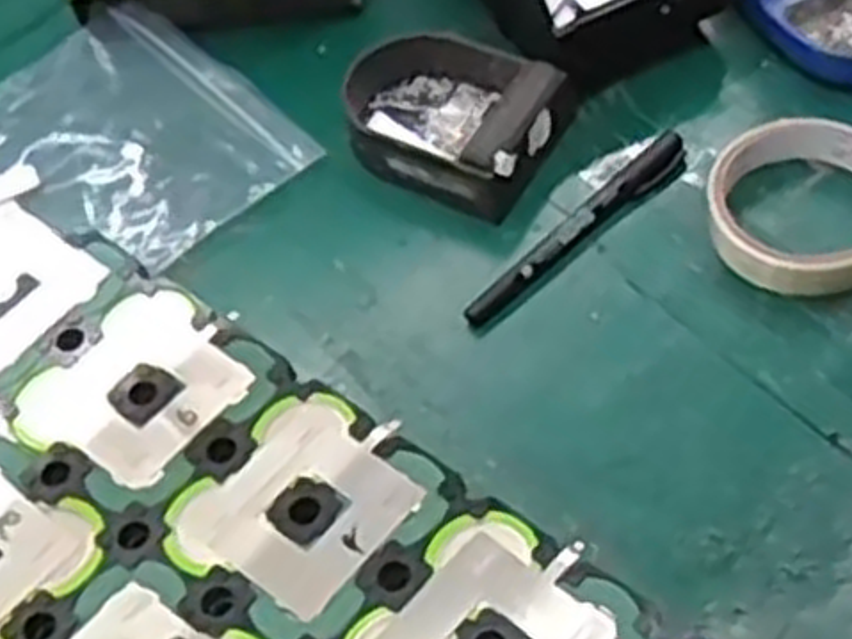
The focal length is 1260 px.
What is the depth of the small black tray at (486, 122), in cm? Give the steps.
Edge pixels: (347, 71), (548, 153)
Actual size across the line of sight ~ 10.4 cm
Size in pixels = sqrt((548 - 347)**2 + (153 - 71)**2) = 217 px
Depth = focal length * actual size / size in pixels = 1260 * 10.4 / 217 = 60.4 cm
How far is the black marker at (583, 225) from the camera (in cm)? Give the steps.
Edge pixels: (469, 326), (684, 140)
Actual size across the line of sight ~ 13.1 cm
Size in pixels = sqrt((684 - 469)**2 + (326 - 140)**2) = 284 px
Depth = focal length * actual size / size in pixels = 1260 * 13.1 / 284 = 58.1 cm
